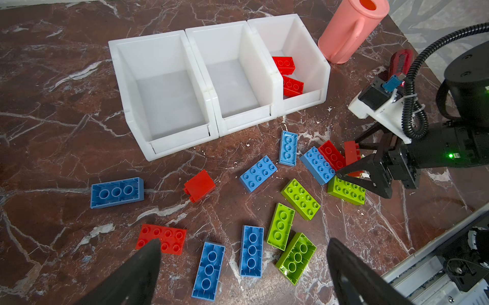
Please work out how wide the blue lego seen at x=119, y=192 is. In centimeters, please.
3.4 cm.
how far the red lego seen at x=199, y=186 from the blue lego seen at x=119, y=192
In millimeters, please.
123 mm.
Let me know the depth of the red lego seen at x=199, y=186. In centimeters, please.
26.8 cm.
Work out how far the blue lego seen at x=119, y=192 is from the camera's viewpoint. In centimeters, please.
26.5 cm.
